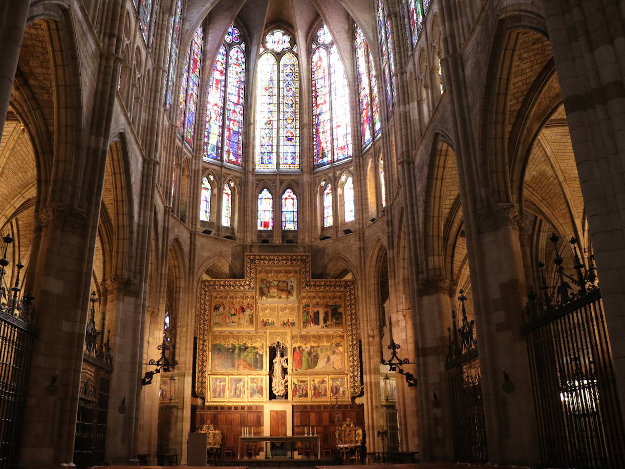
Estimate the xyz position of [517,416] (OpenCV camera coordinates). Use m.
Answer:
(4.50, 3.99, 13.24)

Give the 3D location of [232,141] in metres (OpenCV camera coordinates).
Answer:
(-4.68, -5.41, 35.01)

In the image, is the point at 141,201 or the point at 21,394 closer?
the point at 21,394

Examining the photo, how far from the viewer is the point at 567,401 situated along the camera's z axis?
484 inches

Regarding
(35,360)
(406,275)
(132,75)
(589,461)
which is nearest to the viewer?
(589,461)

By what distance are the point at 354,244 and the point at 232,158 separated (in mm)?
8948

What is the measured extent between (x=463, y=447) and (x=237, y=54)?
89.7 feet

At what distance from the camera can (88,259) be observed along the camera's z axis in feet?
48.5

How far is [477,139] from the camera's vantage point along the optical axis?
15758mm

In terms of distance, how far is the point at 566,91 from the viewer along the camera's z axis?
31.5 ft

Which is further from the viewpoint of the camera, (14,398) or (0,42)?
(14,398)

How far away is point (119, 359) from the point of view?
64.7 ft

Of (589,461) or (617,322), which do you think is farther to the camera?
(589,461)

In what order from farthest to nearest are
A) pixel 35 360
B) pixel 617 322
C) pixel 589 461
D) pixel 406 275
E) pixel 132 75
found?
pixel 406 275, pixel 132 75, pixel 35 360, pixel 589 461, pixel 617 322

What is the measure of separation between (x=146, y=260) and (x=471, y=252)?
11855 millimetres

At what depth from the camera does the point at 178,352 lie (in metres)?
28.7

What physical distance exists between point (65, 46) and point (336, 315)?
65.3 feet

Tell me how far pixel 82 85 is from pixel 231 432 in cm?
1885

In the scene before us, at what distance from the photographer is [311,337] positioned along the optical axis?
30298 millimetres

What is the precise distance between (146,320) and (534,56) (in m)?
17.6

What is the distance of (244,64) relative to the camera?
3718 centimetres

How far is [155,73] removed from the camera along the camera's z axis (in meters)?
23.7

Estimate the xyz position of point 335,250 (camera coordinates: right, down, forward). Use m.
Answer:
(1.24, 0.84, 32.33)
